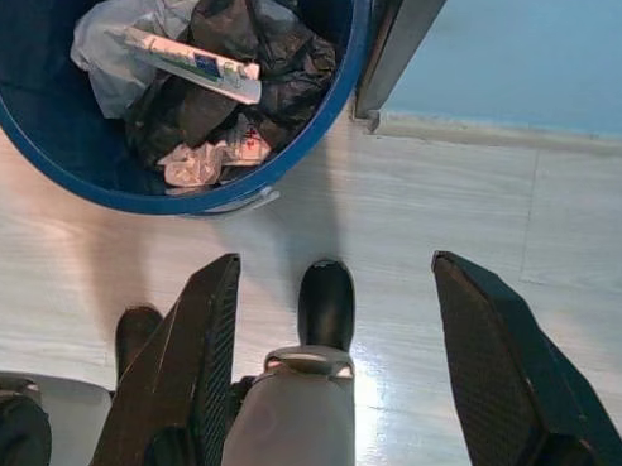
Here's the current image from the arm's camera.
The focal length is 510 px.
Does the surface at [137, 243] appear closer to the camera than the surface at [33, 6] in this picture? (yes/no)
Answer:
no
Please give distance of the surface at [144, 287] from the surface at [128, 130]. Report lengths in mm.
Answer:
around 234 millimetres
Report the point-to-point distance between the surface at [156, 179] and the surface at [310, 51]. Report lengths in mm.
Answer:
around 189 millimetres
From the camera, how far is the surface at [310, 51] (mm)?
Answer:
around 441 millimetres
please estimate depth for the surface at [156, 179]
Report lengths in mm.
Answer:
around 479 millimetres
